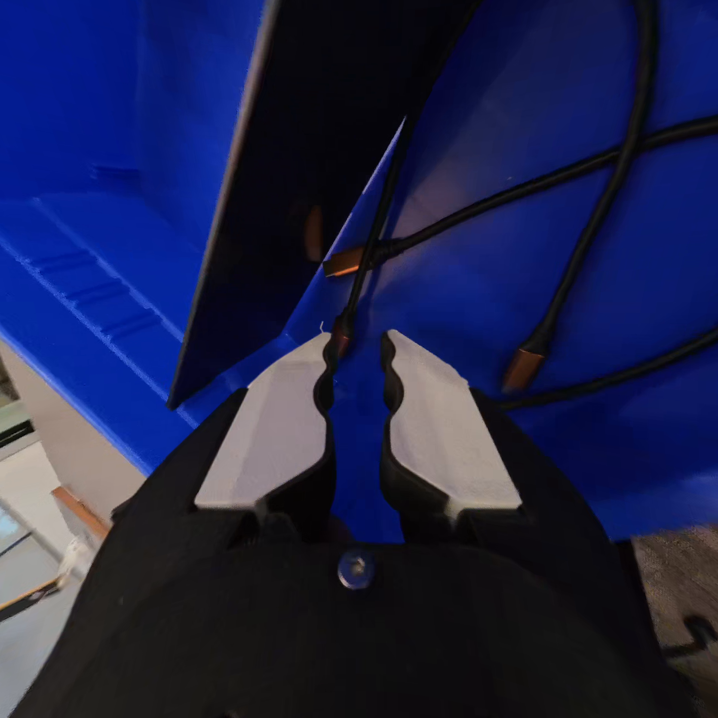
Query: How far does the camera sit from pixel (46, 648)? (Unit: millimeters)
Result: approx. 2906 millimetres
Query: Out of pixel (73, 203) and pixel (97, 654), which is closer in?
Result: pixel (97, 654)
Query: Measure pixel (78, 229) to pixel (51, 103), straight line. (Unit: millimeters)
Result: approx. 54 millimetres
Query: Give me the depth of pixel (484, 308). (Unit: millimeters)
Result: approx. 131 millimetres
Query: From the camera, how far is pixel (472, 402)? (Unit: millimeters)
Result: approx. 88 millimetres
Query: I'm wondering how far pixel (97, 654) is from pixel (484, 308). (Unit: millimeters)
Result: approx. 142 millimetres
Query: Not the pixel distance, the real one: how far is pixel (73, 203) from pixel (472, 402)? (Unit: millimeters)
Result: approx. 228 millimetres
